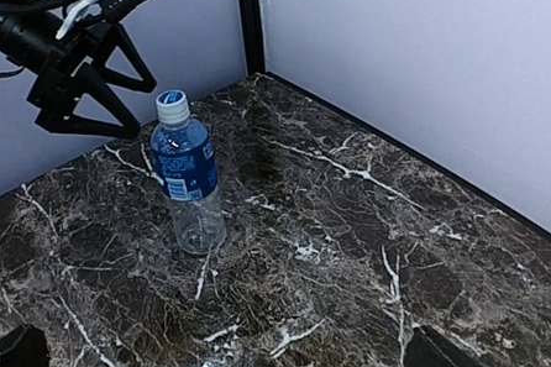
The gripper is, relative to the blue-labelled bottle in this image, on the right.
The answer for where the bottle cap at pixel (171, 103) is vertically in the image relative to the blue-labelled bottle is up.
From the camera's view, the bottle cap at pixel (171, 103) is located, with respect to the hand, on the left.
